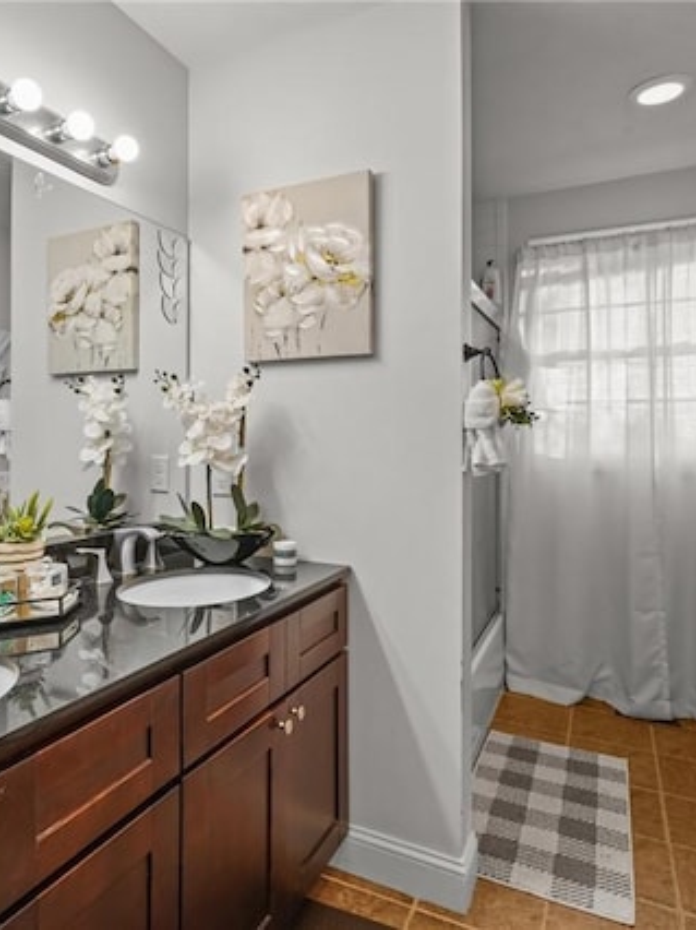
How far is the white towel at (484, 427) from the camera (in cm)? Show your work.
Edge pixels: (479, 379), (486, 473)
Real span ~ 24.6 cm
Span in pixels = sqrt((486 - 479)**2 + (473 - 379)**2) = 94 px
Focal length ~ 630 px
Distance = focal length * real span / span in pixels = 630 * 24.6 / 94 = 164.9 cm
